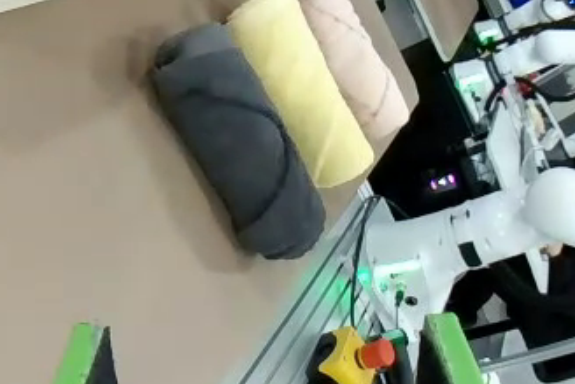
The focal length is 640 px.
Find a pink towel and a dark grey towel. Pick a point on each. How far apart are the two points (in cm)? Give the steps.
Pink towel: pixel (370, 92), depth ≈ 79.0 cm
Dark grey towel: pixel (214, 100), depth ≈ 49.3 cm
Gap in the image plane ≈ 18.1 cm
Depth gap = 79.0 − 49.3 = 29.7 cm
Distance = √(gap in the image plane² + depth gap²) = √(18.1² + 29.7²) = 34.8 cm
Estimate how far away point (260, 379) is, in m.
0.739
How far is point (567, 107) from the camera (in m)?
2.829
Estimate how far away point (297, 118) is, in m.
0.638
